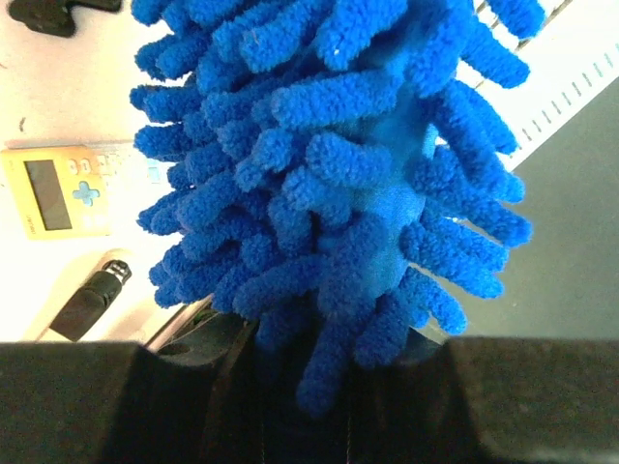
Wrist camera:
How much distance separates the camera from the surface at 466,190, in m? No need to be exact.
0.08

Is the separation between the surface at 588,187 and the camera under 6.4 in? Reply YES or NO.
NO

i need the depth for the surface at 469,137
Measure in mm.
72

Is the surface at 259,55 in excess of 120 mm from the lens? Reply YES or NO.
NO

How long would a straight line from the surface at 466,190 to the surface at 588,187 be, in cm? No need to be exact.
38

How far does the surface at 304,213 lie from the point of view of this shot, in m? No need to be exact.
0.08

